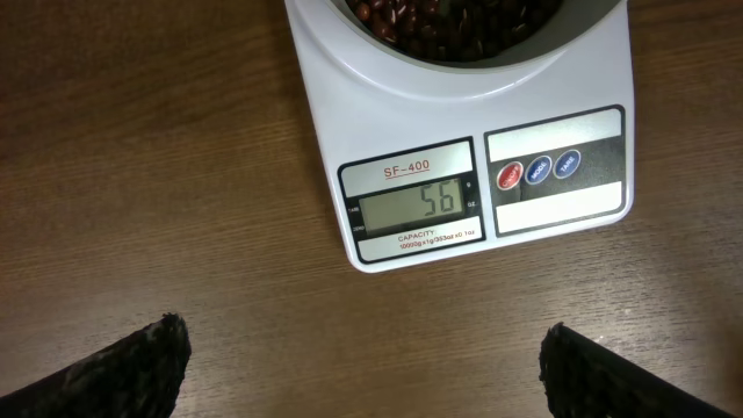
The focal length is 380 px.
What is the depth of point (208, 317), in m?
0.229
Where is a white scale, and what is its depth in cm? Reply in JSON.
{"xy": [478, 156], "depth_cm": 18.6}
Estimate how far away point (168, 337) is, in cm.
8.6
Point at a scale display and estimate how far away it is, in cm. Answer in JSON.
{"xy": [424, 202], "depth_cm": 19.4}
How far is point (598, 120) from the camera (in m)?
0.181
